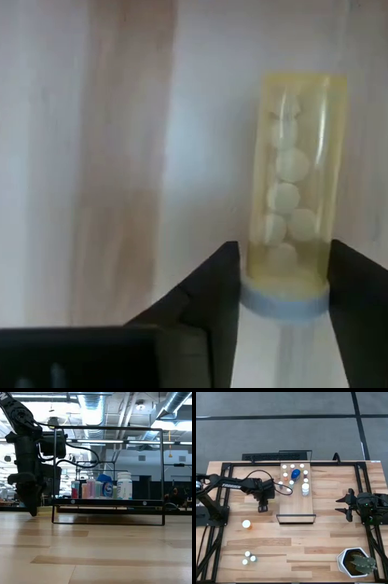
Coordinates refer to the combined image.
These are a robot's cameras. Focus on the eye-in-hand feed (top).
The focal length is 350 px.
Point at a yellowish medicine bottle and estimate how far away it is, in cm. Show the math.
Location: (296, 185)
Endpoints: (281, 319), (305, 73)
Size in pixels = √((305 − 281)² + (319 − 73)²) = 247 px
Real size ≈ 6.5 cm
Depth = focal length × real size ÷ size in pixels = 350 × 6.5 ÷ 247 = 9.2 cm
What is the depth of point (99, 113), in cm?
10.6
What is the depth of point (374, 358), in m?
0.070
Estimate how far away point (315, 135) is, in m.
0.093
